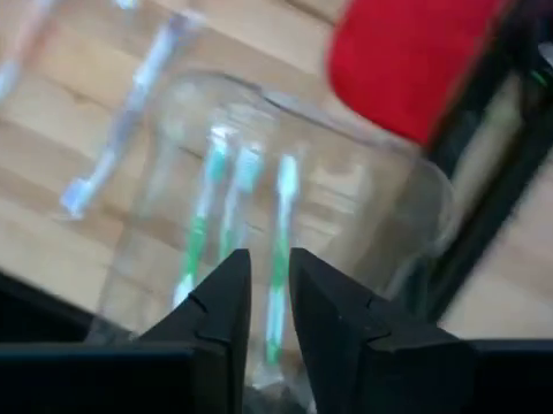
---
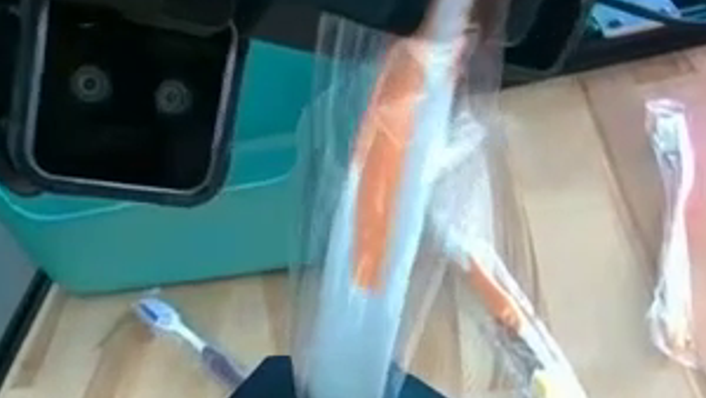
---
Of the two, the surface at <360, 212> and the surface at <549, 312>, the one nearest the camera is the surface at <360, 212>.
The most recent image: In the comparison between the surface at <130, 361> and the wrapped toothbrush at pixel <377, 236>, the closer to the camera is the wrapped toothbrush at pixel <377, 236>.
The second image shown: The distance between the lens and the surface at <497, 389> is 0.354 m.
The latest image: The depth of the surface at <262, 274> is 0.465 m.
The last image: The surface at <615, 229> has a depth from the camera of 0.424 m.
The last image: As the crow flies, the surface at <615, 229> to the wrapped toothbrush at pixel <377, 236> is 0.369 m.
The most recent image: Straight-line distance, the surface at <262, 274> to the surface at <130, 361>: 0.095 m.
